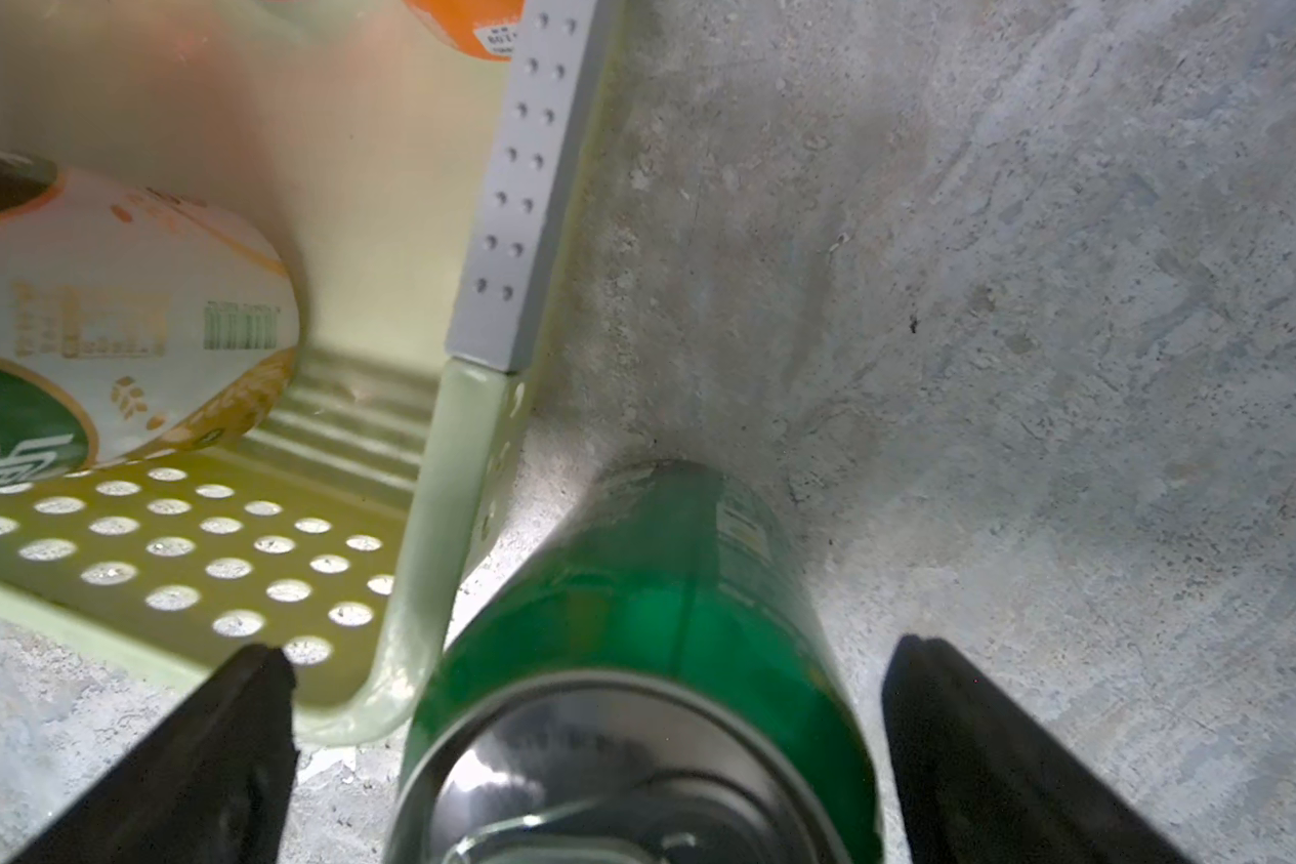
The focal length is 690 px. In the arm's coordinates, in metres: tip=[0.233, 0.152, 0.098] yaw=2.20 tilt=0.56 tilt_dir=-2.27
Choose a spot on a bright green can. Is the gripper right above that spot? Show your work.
Bright green can: pixel (646, 593)
Where the gripper would land: (613, 791)
Offset right in the image ≈ 0.004 m
Offset up in the image ≈ 0.026 m
Image right, in the arm's axes = (cos(yaw), sin(yaw)) = (cos(2.20), sin(2.20)) = (-0.589, 0.808)
Image up, in the arm's axes = (-sin(yaw), cos(yaw)) = (-0.808, -0.589)
Move = offset right · image right + offset up · image up = 0.004 · (-0.589, 0.808) + 0.026 · (-0.808, -0.589) = (-0.023, -0.012) m
Target = tip + move = (0.233, 0.152) + (-0.023, -0.012) = (0.210, 0.140) m
Length of the move = √((-0.023)² + (-0.012)²) = 0.026 m
Lined up (within 0.02 m)? 0.026 ≥ 0.02, so no
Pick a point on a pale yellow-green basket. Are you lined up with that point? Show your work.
Pale yellow-green basket: pixel (541, 154)
Where the gripper would land: (613, 791)
Offset right in the image ≈ -0.014 m
Offset up in the image ≈ 0.088 m
Image right, in the arm's axes = (cos(yaw), sin(yaw)) = (cos(2.20), sin(2.20)) = (-0.589, 0.808)
Image up, in the arm's axes = (-sin(yaw), cos(yaw)) = (-0.808, -0.589)
Move = offset right · image right + offset up · image up = -0.014 · (-0.589, 0.808) + 0.088 · (-0.808, -0.589) = (-0.063, -0.063) m
Target = tip + move = (0.233, 0.152) + (-0.063, -0.063) = (0.170, 0.089) m
Length of the move = √((-0.063)² + (-0.063)²) = 0.089 m
Lined up (within 0.02 m)? 0.089 ≥ 0.02, so no
